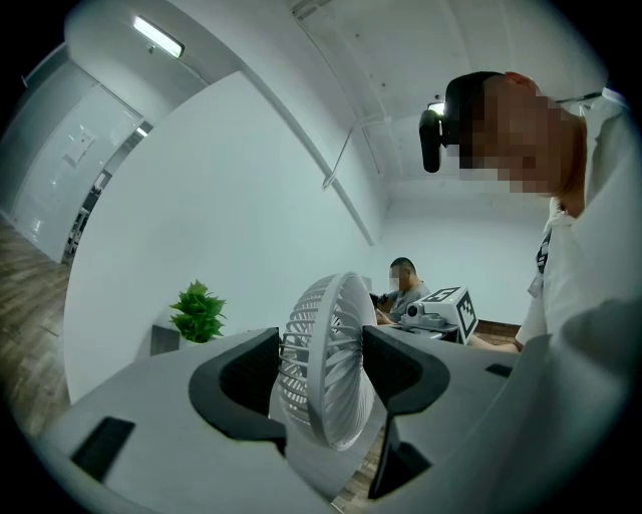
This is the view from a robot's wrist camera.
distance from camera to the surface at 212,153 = 55.1 cm
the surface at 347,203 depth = 149.1 cm
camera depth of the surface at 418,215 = 213.8 cm
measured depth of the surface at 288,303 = 104.0 cm
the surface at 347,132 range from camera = 135.3 cm
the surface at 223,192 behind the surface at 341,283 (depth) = 55.6 cm
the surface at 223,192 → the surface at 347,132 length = 147.3 cm
